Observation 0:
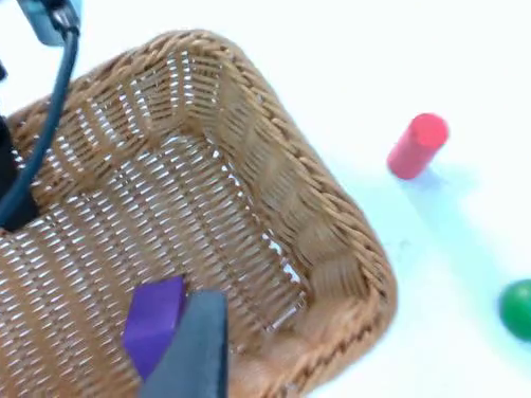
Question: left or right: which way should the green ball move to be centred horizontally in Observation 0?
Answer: Left

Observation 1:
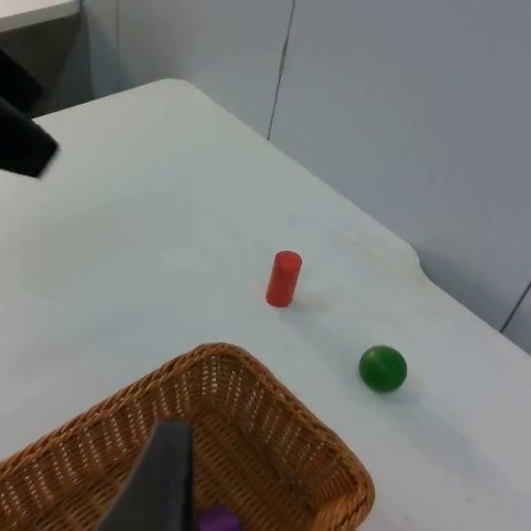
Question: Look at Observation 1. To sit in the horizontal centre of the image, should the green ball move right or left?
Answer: Left

